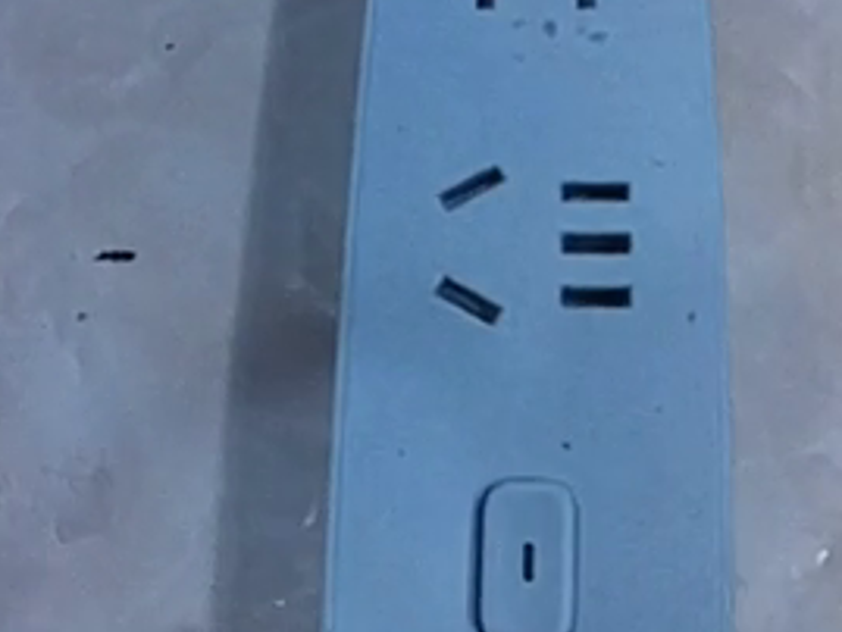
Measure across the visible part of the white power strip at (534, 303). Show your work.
Actual size ≈ 4.2 cm
Edge pixels: (345, 303), (724, 303)
Size in the image = 724 - 345 = 379 px
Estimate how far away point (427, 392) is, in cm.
11.9
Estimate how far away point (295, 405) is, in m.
0.15
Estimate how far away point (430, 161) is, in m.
0.13
